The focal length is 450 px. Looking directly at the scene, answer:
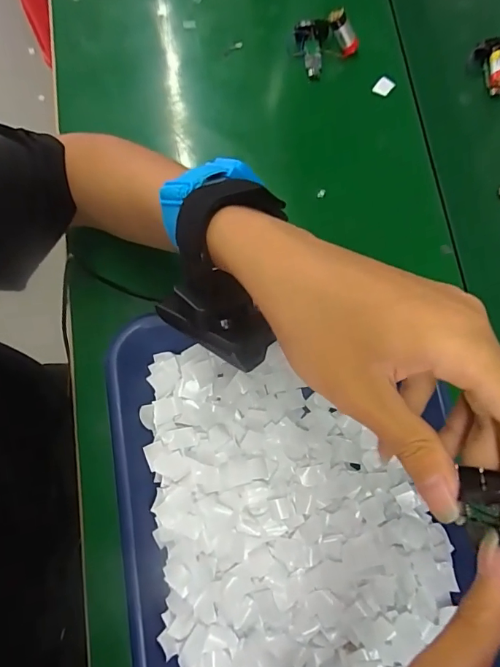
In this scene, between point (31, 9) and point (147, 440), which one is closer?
point (147, 440)

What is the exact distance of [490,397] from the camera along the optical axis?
160 millimetres

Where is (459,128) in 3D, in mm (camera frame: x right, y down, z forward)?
(205, -199, 449)

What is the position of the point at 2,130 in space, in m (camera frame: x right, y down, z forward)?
(-0.159, -0.129, 0.302)

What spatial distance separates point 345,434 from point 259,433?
6.8cm

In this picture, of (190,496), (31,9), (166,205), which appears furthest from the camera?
(31,9)

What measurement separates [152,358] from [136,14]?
1.145 feet

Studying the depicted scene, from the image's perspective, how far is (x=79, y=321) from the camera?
376 millimetres

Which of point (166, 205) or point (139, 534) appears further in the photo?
point (139, 534)

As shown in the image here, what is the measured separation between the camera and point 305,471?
1.092 ft

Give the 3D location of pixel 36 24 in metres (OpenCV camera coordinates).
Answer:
(-0.587, -0.843, 1.313)

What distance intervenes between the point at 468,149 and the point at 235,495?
39.2 centimetres

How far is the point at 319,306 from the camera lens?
178 millimetres

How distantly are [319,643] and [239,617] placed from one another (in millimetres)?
58

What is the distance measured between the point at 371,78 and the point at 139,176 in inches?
11.51

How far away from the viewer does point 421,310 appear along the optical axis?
0.535 ft

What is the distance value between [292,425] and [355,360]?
0.177 metres

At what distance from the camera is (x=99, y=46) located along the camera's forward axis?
18.56 inches

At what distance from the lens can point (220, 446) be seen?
1.120ft

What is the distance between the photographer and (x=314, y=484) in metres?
0.330

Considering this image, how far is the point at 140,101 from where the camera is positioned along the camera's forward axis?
18.19 inches

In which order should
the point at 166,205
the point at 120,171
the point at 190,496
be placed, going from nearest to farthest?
the point at 166,205 → the point at 120,171 → the point at 190,496
